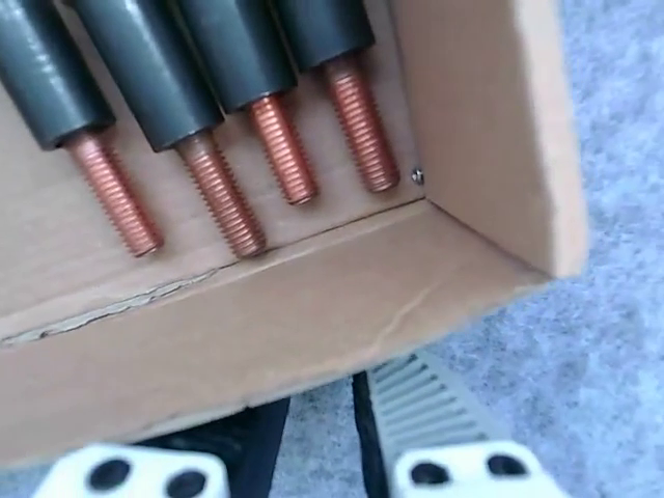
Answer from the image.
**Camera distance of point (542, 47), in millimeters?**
52 millimeters

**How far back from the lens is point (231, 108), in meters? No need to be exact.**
0.10 meters

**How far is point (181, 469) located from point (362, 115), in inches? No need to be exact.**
3 inches

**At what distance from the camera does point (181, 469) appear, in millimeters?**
70 millimeters

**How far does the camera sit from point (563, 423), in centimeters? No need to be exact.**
13 centimeters

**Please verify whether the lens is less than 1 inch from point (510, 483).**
No

